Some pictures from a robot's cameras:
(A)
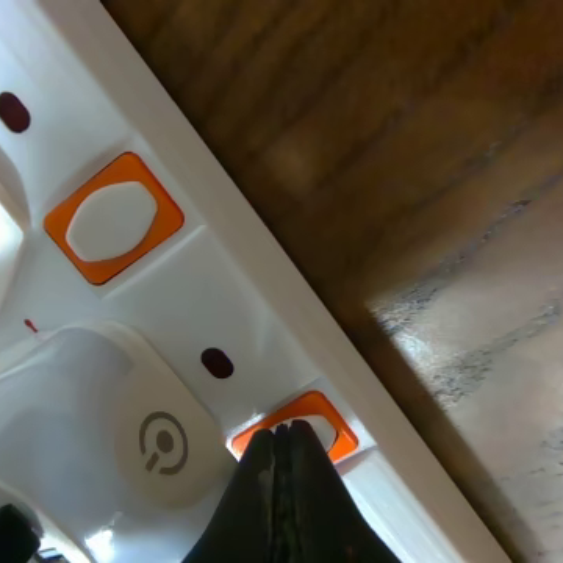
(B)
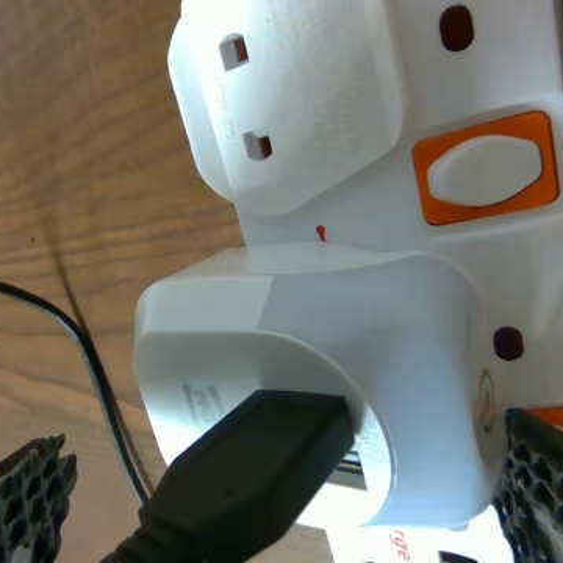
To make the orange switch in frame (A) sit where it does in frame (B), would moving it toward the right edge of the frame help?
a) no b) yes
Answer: b) yes
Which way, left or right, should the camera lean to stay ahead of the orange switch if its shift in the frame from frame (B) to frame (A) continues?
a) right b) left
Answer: b) left
